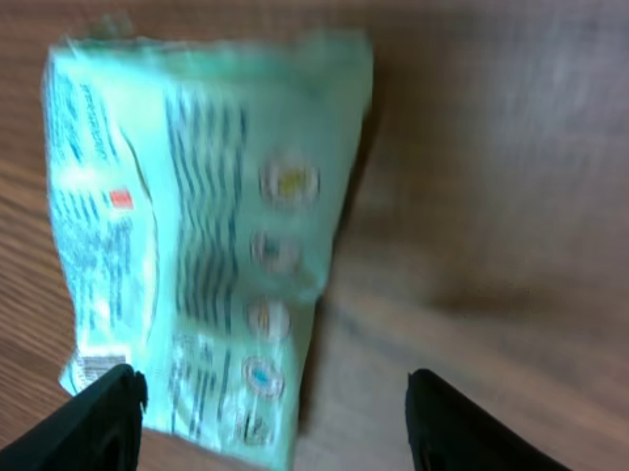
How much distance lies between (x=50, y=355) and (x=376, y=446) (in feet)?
0.405

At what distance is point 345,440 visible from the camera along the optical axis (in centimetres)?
13.3

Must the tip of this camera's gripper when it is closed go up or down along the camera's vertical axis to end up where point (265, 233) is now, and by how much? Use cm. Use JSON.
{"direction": "up", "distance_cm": 3.5}

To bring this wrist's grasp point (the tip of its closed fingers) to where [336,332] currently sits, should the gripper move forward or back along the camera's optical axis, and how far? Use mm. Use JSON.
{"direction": "forward", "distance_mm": 30}

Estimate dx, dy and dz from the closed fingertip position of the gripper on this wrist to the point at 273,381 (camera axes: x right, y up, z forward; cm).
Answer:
(-0.4, -0.5, 2.1)

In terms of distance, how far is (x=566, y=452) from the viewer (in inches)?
4.65

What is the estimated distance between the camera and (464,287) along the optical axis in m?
0.113

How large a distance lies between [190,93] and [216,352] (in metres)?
0.066

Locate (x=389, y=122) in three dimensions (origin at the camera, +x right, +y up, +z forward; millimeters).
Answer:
(19, 28, 107)

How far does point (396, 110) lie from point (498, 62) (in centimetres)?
2.4

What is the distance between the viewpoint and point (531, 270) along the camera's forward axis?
0.108 m

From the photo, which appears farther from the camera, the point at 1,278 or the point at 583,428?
the point at 1,278

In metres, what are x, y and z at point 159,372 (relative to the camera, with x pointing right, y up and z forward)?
(-0.043, -0.038, 0.116)

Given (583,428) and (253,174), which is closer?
(253,174)

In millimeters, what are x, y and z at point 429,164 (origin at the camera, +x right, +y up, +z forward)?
(28, 18, 108)

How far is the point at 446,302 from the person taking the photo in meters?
0.115

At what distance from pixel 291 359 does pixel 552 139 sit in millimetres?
84

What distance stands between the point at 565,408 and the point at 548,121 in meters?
0.074

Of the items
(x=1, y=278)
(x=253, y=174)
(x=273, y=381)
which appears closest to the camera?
(x=253, y=174)

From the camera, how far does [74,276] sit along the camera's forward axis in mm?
112

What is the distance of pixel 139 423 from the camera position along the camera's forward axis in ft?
0.274

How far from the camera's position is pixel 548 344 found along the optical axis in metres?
0.112

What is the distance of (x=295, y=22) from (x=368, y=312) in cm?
7.9

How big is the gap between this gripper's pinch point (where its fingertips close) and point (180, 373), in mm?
36

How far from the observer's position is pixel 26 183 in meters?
0.138

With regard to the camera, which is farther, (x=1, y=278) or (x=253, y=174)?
(x=1, y=278)

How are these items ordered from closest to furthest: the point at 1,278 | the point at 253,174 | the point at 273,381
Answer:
the point at 253,174, the point at 273,381, the point at 1,278
